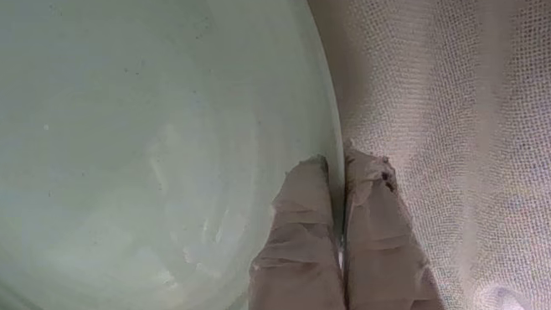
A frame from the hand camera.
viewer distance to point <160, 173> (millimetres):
174
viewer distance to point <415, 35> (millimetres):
121
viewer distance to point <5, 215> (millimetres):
203
